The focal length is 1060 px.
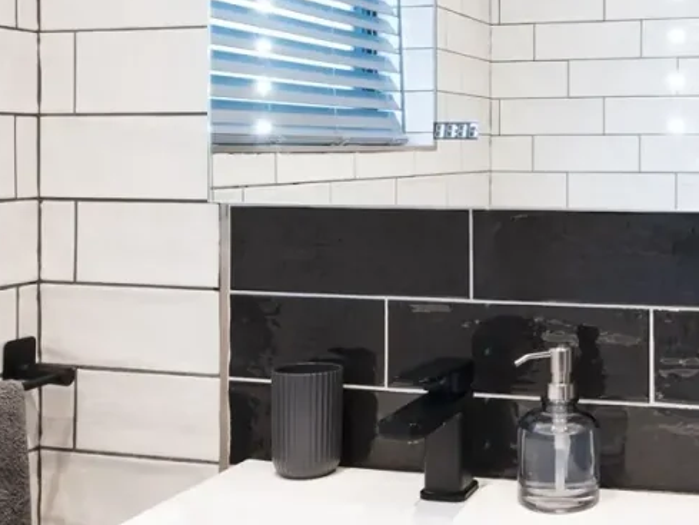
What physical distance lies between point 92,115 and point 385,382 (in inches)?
18.0

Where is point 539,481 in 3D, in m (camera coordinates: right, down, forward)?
(0.19, 0.21, 1.02)

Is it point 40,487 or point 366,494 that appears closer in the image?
point 366,494

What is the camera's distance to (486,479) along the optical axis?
111cm

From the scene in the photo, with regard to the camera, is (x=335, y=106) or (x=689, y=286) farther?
(x=335, y=106)

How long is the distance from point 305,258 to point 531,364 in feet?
0.91

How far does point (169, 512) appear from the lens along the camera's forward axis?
1107 millimetres

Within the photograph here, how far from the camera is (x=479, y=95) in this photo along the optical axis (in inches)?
43.0

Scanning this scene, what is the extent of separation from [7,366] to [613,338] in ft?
2.26

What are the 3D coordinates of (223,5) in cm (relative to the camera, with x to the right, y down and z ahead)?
(-13, -29, 121)

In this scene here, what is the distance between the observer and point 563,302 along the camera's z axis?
1.05 metres

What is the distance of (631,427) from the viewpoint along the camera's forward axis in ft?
3.38

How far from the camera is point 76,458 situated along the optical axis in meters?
1.34

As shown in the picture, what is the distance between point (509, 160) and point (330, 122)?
0.78 feet

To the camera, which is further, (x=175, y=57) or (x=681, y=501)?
(x=175, y=57)

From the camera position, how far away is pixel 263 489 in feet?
3.75

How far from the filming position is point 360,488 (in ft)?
3.70

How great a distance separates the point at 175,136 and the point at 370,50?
236 mm

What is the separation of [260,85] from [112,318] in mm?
313

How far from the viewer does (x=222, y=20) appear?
122cm

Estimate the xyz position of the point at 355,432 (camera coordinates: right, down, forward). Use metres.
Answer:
(0.01, 0.18, 1.18)
